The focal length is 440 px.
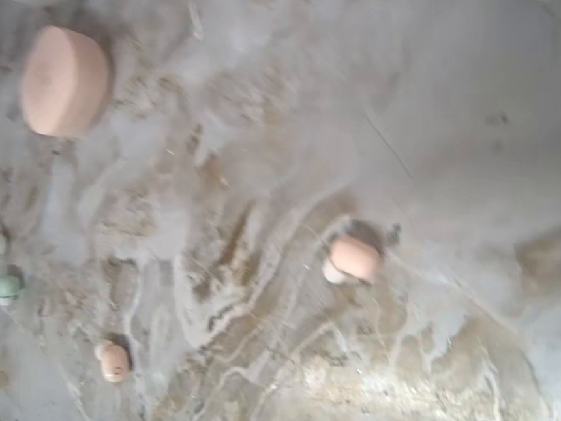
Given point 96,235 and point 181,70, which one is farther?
point 96,235

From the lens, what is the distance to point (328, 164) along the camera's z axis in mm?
201

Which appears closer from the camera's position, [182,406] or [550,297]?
[550,297]

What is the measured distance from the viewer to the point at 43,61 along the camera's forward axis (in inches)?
10.65

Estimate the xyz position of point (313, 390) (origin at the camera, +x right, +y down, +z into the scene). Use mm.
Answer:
(17, 85, 213)

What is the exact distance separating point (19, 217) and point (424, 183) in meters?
0.303

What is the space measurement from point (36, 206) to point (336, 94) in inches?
9.60

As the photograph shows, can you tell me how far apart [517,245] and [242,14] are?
160 mm

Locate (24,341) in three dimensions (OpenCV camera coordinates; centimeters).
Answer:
(-19.4, 9.7, 36.3)

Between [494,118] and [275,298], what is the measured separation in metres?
0.129

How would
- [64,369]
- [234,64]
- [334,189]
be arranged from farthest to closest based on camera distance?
[64,369] > [234,64] > [334,189]

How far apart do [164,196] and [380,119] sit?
136 mm

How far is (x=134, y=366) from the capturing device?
29.1cm

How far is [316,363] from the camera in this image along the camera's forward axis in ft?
0.692

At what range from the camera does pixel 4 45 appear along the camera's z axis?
34.0 centimetres

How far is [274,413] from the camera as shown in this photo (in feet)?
0.749

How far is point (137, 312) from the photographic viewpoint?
0.933 ft

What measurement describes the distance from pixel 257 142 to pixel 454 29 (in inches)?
4.01

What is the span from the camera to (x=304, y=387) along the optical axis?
0.710ft

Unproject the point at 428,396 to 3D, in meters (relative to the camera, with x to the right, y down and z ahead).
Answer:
(0.065, 0.076, 0.179)

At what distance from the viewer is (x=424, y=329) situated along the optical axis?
17.8cm

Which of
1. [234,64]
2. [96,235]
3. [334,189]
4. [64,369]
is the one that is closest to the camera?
[334,189]

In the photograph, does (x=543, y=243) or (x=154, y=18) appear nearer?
(x=543, y=243)
